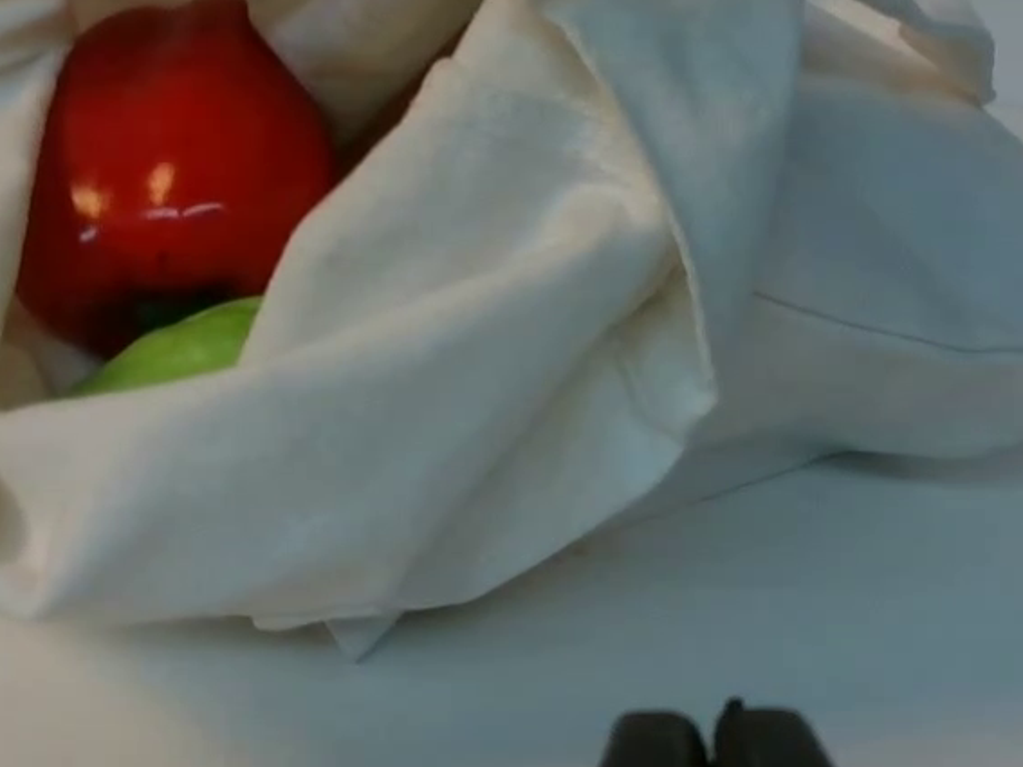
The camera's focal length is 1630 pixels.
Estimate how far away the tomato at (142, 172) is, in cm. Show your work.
Physical size ≈ 5.5 cm
Edge pixels: (29, 219), (313, 102)
Size in pixels = √((313 − 29)² + (219 − 102)²) = 307 px
Distance = focal length × physical size / size in pixels = 1630 × 5.5 / 307 = 29.2 cm
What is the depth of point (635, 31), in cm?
23.5
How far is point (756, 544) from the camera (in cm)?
34.5
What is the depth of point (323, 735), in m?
0.299
